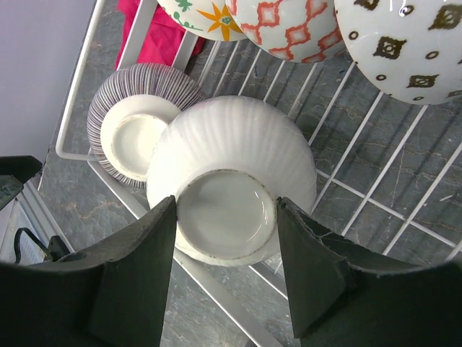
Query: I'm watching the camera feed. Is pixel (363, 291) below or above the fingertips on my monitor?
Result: In the photo, pixel (363, 291) is below the fingertips.
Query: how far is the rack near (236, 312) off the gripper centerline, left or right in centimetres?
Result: About 0.5 cm to the right.
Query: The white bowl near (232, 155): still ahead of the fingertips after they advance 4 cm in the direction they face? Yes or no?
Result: No.
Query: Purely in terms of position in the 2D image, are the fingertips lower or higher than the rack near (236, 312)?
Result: The fingertips are higher in the 2D image.
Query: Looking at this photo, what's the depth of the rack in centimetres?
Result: That's 16.2 cm.
